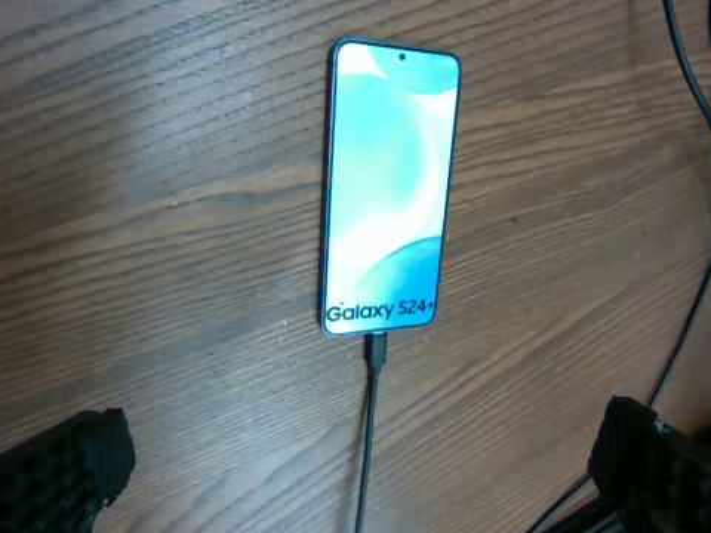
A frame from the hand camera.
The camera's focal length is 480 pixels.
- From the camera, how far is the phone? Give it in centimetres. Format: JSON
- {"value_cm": 24.9}
